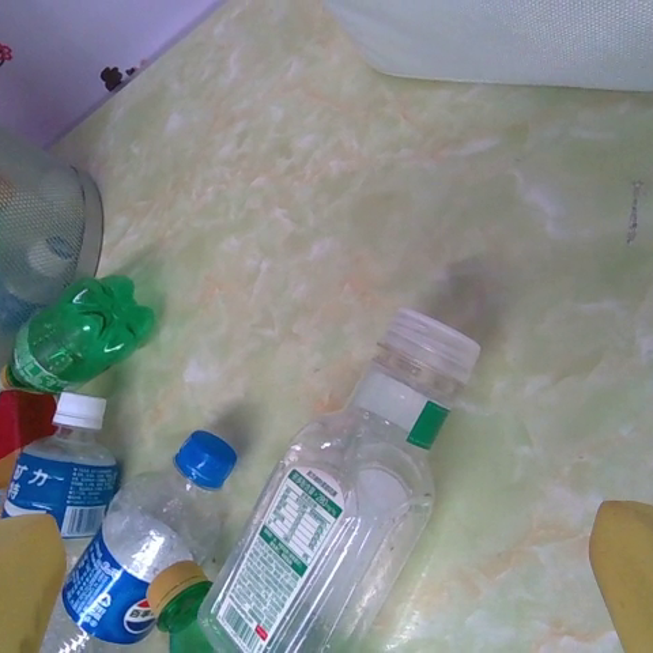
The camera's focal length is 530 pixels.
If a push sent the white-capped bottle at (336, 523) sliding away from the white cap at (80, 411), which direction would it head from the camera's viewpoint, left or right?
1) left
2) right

2

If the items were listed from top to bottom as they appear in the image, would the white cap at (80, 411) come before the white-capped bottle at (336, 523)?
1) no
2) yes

2

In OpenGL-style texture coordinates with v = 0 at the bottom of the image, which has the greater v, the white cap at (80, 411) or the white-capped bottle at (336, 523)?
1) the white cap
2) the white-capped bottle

1

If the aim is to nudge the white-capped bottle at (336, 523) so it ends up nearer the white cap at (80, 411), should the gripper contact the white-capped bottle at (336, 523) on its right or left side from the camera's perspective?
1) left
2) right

2

